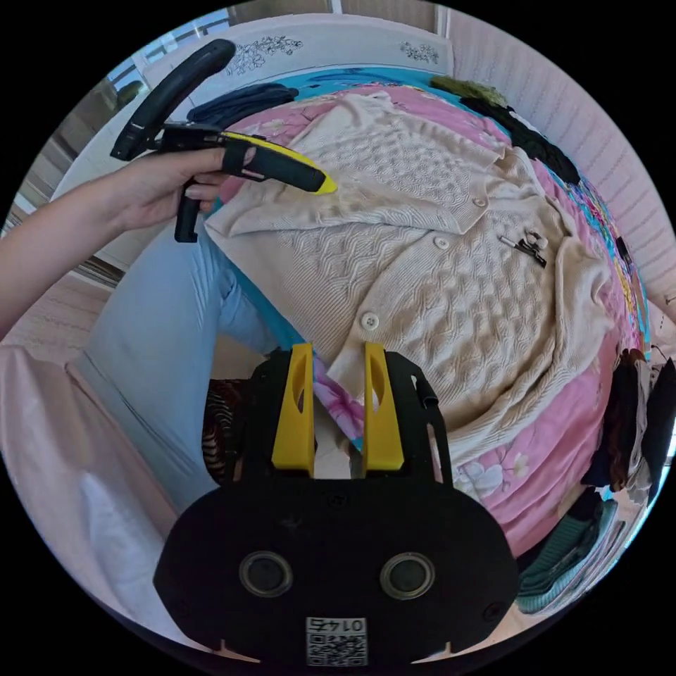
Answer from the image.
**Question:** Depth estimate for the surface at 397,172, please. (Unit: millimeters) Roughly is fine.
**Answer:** 193 mm

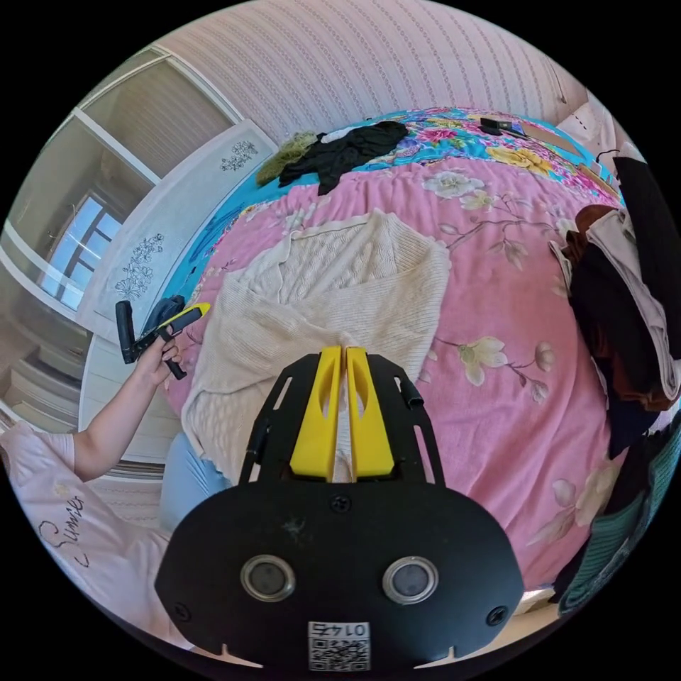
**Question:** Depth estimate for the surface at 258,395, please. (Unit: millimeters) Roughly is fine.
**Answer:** 297 mm

